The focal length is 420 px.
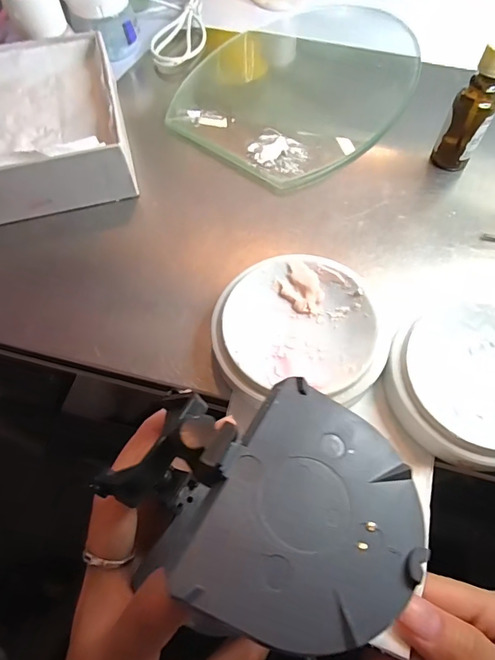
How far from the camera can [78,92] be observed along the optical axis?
30.7 centimetres

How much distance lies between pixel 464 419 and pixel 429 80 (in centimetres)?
28.7

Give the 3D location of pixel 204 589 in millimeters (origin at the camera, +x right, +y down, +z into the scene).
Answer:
(-10, 62, 97)

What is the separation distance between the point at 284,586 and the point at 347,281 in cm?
16.6

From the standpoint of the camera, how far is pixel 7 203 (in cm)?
27.3

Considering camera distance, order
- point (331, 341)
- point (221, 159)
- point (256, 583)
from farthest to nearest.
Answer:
point (221, 159)
point (331, 341)
point (256, 583)

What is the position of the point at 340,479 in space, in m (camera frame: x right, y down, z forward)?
(0.027, 0.044, 0.120)

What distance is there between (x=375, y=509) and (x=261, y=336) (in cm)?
12.2

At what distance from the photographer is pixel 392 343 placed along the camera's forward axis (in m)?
0.218

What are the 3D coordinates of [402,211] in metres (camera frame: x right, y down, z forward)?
(0.104, -0.078, 0.284)

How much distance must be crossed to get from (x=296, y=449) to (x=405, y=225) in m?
0.207

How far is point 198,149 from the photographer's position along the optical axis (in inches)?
12.18

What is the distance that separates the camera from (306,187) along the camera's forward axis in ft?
0.958

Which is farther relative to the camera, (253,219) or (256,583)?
(253,219)

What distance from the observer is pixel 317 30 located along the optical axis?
385mm

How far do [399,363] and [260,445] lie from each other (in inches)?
4.56

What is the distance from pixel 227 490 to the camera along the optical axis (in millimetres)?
113

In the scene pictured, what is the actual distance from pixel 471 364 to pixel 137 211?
8.92 inches

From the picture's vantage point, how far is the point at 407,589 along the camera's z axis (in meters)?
0.105

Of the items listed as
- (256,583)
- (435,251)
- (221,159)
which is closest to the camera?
(256,583)

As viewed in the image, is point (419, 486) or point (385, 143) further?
point (385, 143)

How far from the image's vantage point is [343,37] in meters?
0.377

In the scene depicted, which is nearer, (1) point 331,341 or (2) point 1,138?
(1) point 331,341
